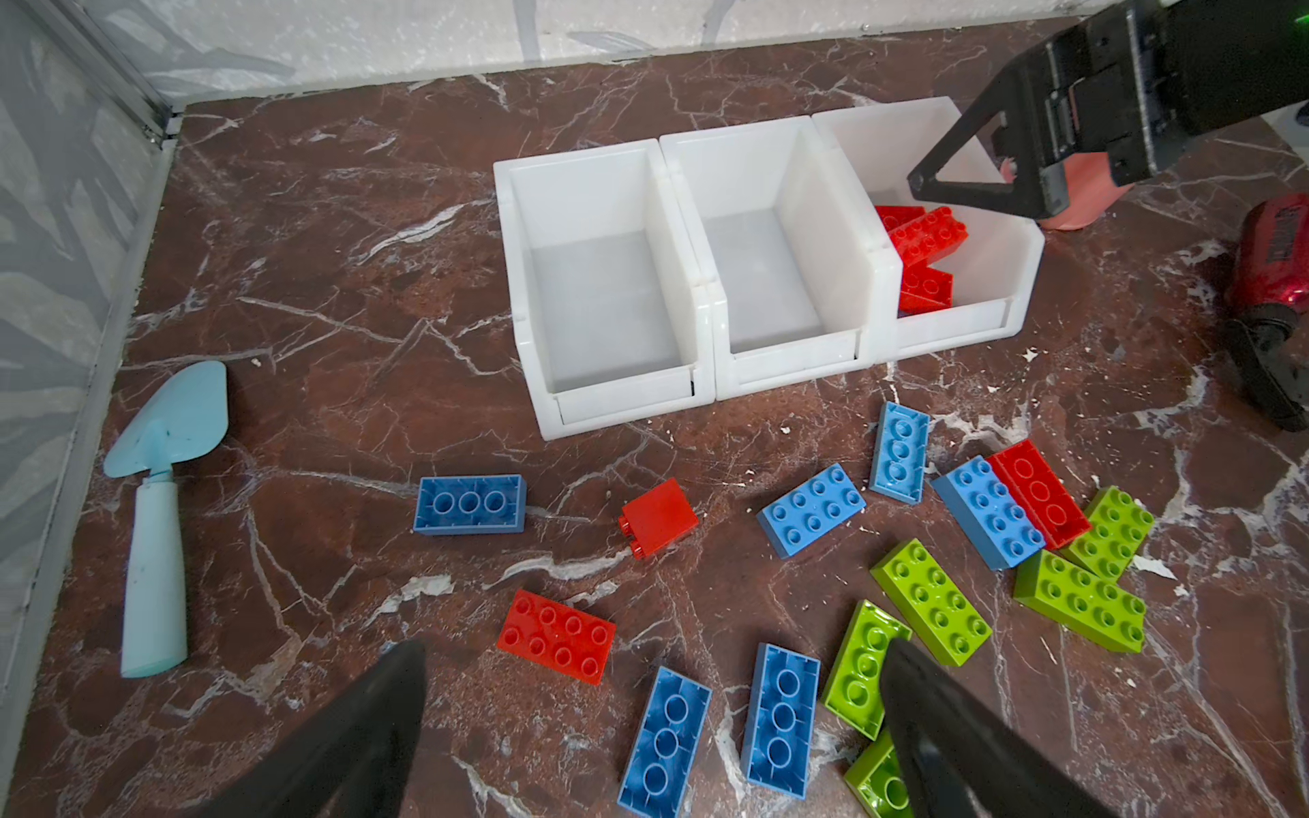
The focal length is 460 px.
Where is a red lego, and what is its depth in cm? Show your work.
Location: (552, 634)
Edges: (507, 617), (608, 656)
Apparent size = √((608 - 507)² + (656 - 617)²) = 108 px
Actual size ≈ 6.4 cm
Depth = focal length · actual size / apparent size = 460 · 6.4 / 108 = 27.3 cm
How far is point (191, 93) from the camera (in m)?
0.47
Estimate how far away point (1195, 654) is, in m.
0.29
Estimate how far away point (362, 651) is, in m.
0.28
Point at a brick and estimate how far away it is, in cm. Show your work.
Location: (938, 611)
Edges: (908, 623), (954, 585)
Apparent size = √((954 - 908)² + (623 - 585)²) = 60 px
Actual size ≈ 3.7 cm
Depth = focal length · actual size / apparent size = 460 · 3.7 / 60 = 28.4 cm
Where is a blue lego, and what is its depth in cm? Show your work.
Location: (665, 745)
Edges: (637, 737), (695, 754)
Apparent size = √((695 - 637)² + (754 - 737)²) = 60 px
Actual size ≈ 3.3 cm
Depth = focal length · actual size / apparent size = 460 · 3.3 / 60 = 25.3 cm
